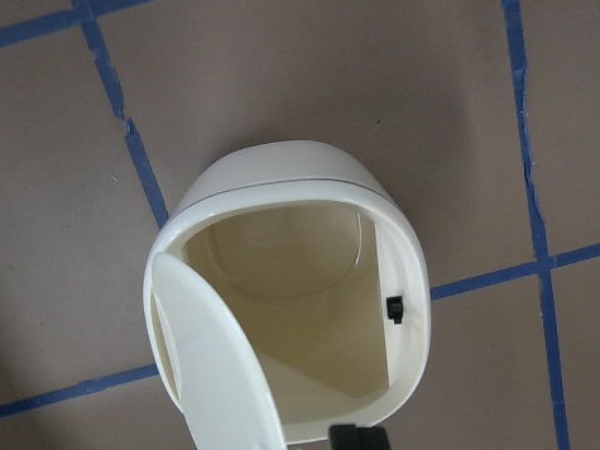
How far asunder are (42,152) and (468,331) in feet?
1.030

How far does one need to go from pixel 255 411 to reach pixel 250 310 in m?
0.216

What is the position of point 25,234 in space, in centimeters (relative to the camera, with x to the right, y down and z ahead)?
(-17.9, 0.6, 38.7)

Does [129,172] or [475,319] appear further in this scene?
[475,319]

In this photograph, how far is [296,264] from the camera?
0.397m

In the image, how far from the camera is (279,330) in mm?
396

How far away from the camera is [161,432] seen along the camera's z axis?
1.458 feet

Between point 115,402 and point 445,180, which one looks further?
point 115,402

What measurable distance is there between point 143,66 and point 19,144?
0.303 ft

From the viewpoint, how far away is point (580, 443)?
461 millimetres

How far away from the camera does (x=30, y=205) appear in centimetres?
38.1

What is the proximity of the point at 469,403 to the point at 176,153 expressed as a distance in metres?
0.288

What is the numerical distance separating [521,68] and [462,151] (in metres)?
0.060

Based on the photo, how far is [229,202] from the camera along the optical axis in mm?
253

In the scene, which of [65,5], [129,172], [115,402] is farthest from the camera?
[115,402]

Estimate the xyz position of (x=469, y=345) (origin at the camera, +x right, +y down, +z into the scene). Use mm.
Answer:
(126, 90, 428)

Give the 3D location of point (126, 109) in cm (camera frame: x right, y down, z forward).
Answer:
(-10.5, -7.0, 36.3)

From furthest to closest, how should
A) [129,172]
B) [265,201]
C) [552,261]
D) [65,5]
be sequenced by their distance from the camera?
[552,261] → [129,172] → [65,5] → [265,201]

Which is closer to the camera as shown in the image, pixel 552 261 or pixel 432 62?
pixel 432 62

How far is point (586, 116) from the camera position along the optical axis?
1.226ft

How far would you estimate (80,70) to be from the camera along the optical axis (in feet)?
1.159

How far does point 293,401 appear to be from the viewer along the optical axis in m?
0.319

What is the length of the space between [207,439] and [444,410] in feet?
0.853
